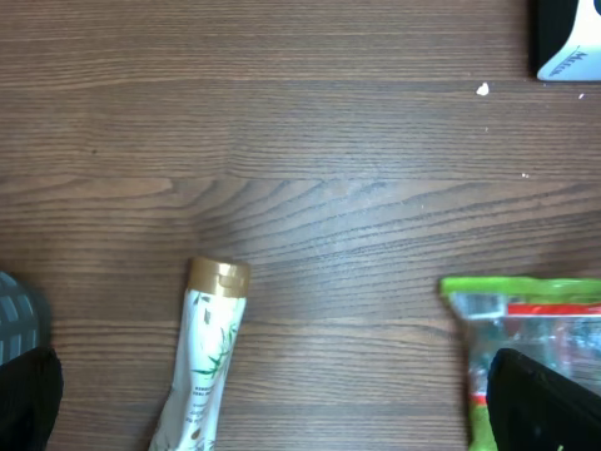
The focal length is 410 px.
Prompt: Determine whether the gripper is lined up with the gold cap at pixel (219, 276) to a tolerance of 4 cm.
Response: no

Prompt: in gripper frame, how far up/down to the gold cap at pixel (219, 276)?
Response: 9.4 cm down

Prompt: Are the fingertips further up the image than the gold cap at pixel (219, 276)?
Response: no

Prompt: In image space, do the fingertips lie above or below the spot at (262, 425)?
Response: above

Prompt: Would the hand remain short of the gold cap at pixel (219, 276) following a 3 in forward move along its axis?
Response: yes

